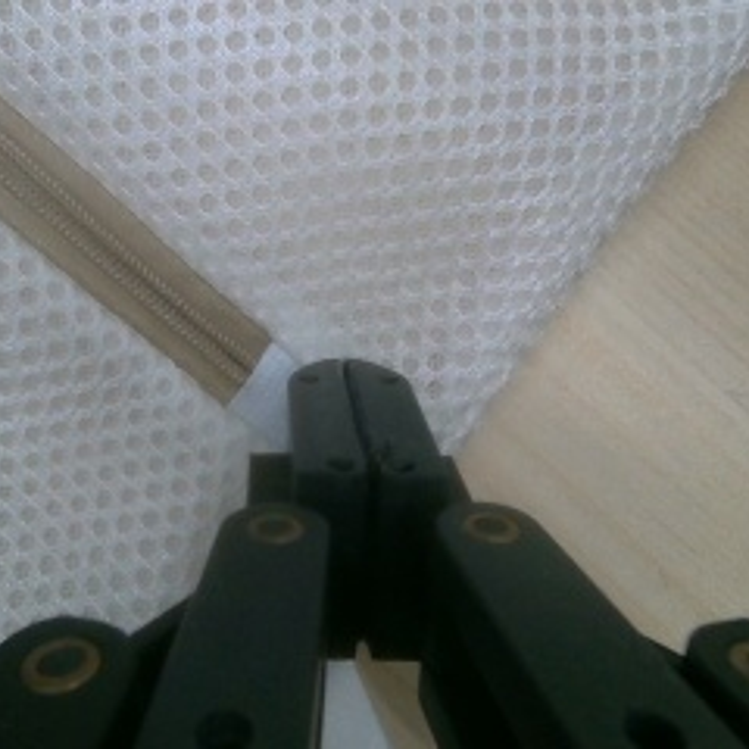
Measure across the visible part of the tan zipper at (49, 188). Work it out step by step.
Real size ≈ 1.4 cm
Opposite edges: (15, 228), (73, 162)
Size in pixels = √((73 - 15)² + (228 - 162)²) = 88 px
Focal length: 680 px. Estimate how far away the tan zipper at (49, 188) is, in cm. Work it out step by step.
Depth = focal length · real size / size in pixels = 680 · 1.4 / 88 = 10.8 cm
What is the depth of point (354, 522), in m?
0.070
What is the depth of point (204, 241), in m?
0.108
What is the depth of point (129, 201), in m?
0.109
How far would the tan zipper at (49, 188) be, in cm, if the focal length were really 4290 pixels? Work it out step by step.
Depth = focal length · real size / size in pixels = 4290 · 1.4 / 88 = 68.2 cm
